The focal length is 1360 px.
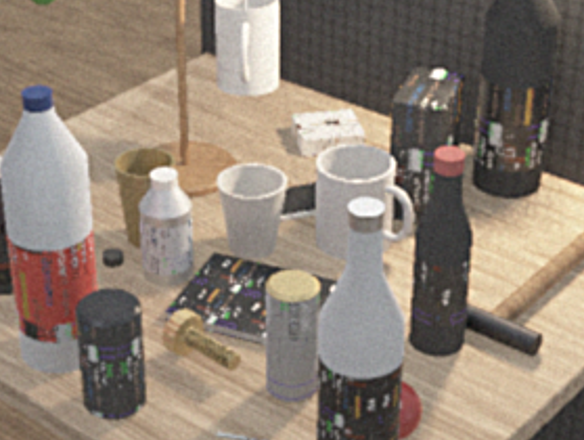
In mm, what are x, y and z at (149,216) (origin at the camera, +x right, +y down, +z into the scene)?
(-161, -3, 1534)

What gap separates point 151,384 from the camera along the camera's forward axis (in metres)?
1.42

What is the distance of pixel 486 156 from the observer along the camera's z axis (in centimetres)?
173.9

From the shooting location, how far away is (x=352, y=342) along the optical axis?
1178mm

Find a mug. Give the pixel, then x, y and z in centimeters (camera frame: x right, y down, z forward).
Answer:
(344, 191), at (6.0, -3.3, 158.1)

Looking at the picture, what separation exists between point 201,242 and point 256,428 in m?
0.35

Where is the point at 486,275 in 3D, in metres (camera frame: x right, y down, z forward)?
(0.226, 0.064, 1.605)

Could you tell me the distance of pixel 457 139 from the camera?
172.5 centimetres

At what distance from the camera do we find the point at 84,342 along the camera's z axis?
4.354 feet

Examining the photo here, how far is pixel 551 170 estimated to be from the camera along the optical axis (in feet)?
5.91

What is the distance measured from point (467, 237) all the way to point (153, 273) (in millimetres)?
381

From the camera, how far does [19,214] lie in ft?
4.39

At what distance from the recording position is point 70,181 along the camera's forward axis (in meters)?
1.33

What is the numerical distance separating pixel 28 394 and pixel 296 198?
1.582 ft

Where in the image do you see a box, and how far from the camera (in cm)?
[325,130], 185.4 cm
